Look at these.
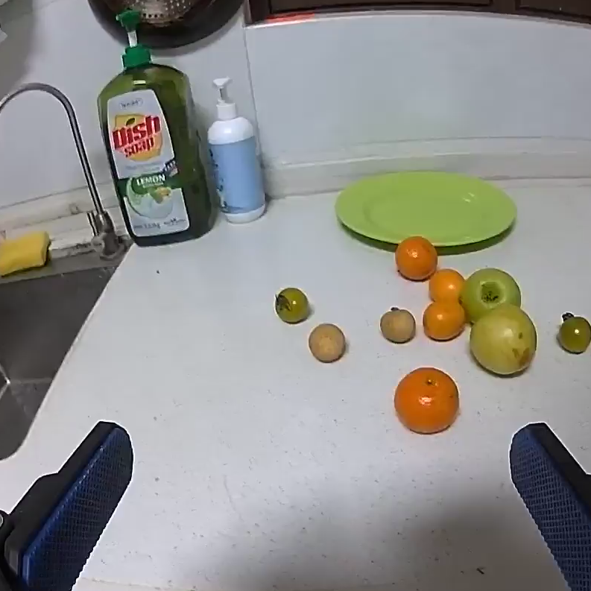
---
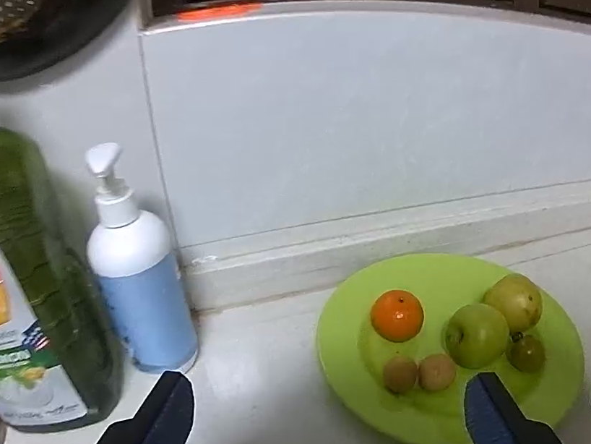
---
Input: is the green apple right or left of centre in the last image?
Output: Right
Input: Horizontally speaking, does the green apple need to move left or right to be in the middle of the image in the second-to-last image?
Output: Left
